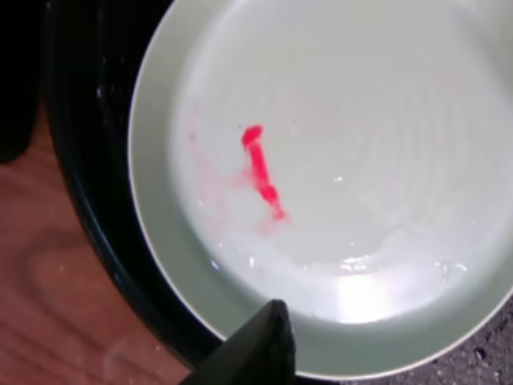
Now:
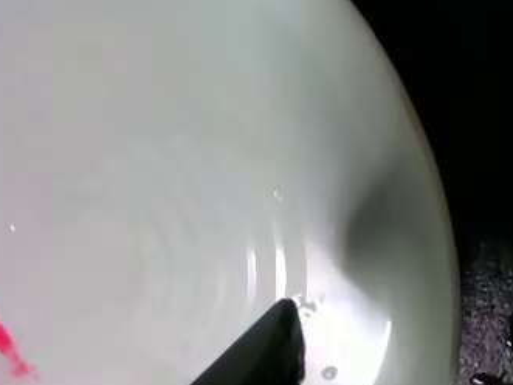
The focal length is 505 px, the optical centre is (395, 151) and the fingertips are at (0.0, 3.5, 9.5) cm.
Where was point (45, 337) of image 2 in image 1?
[300, 195]
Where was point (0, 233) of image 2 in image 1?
[284, 130]
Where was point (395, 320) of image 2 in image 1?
out of view
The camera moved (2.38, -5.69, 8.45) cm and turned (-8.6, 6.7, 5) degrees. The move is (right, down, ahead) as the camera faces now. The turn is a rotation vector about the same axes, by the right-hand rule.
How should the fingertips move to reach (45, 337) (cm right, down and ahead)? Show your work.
Match in image 1: (300, 195)
Lens distortion: small
Without the rotation = (300, 195) rotated by (8.6, -6.7, -5) degrees = (239, 130)
Parallax in y = 130 − 337 = -207 px
Pixels from centre = 130 − 151 = -21 px
Depth = (focal length × move down − pixels from centre × move ahead) ÷ parallax = (505 × (-5.69) − (-21) × 8.45) ÷ (-207) = (-2873.45 − (-177.45)) ÷ (-207) = -2696 ÷ (-207) = 13.0 cm
Right of the camera = (x − centre x) × depth ÷ focal length = (45 − 395) × 13.0 ÷ 505 = -9.0 cm
Down from the camera = (y − centre y) × depth ÷ focal length = (337 − 151) × 13.0 ÷ 505 = 4.8 cm
Offset = (right, down, depth) − fingertips = (-9.0, 4.8, 13.0) − (0.0, 3.5, 9.5) = (-9.0, 1.3, 3.5) cm
Is that point where the fingertips would close? no
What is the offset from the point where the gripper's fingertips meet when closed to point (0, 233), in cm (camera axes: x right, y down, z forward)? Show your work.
Match in image 1: (284, 130)
Lens distortion: small
Without the rotation = (284, 130) rotated by (8.6, -6.7, -5) degrees = (213, 64)
Parallax in x = 213 − 0 = 213 px
Pixels from centre = 213 − 395 = -182 px
Depth = (focal length × move right − pixels from centre × move ahead) ÷ parallax = (505 × 2.38 − (-182) × 8.45) ÷ 213 = (1201.9 − (-1537.9)) ÷ 213 = 2739.8 ÷ 213 = 12.9 cm
Right of the camera = (x − centre x) × depth ÷ focal length = (0 − 395) × 12.9 ÷ 505 = -10.1 cm
Down from the camera = (y − centre y) × depth ÷ focal length = (233 − 151) × 12.9 ÷ 505 = 2.1 cm
Offset = (right, down, depth) − fingertips = (-10.1, 2.1, 12.9) − (0.0, 3.5, 9.5) = (-10.1, -1.4, 3.4) cm
Is that point where the fingertips would close? no
